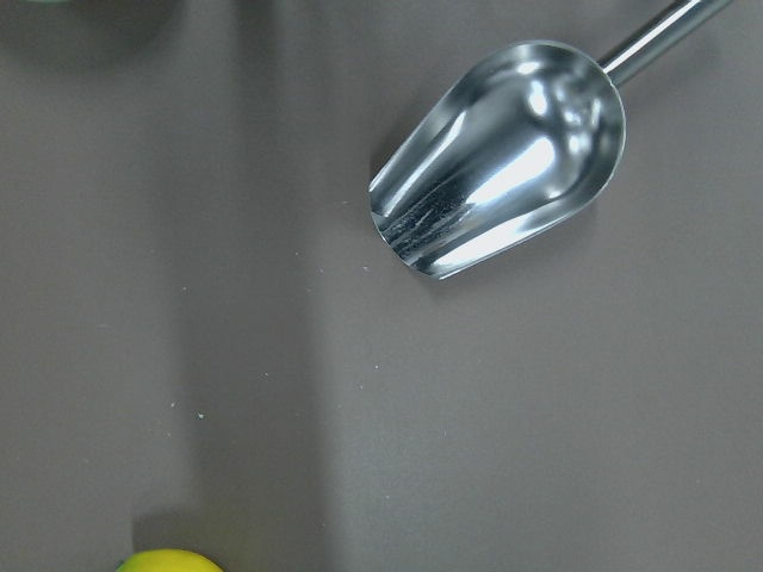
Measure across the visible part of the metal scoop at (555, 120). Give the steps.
True size ≈ 9.2 cm
Edge pixels: (490, 55), (611, 176)
Size in pixels = √((611 − 490)² + (176 − 55)²) = 171 px
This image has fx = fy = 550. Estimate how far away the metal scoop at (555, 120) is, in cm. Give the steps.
Distance from the camera = focal length × true size / size in pixels = 550 × 9.2 / 171 = 29.6 cm
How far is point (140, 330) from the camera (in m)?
0.353
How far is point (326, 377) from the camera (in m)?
0.353
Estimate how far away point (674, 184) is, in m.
0.334
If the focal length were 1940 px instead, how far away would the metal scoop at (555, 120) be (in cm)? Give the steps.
Distance from the camera = focal length × true size / size in pixels = 1940 × 9.2 / 171 = 104.4 cm
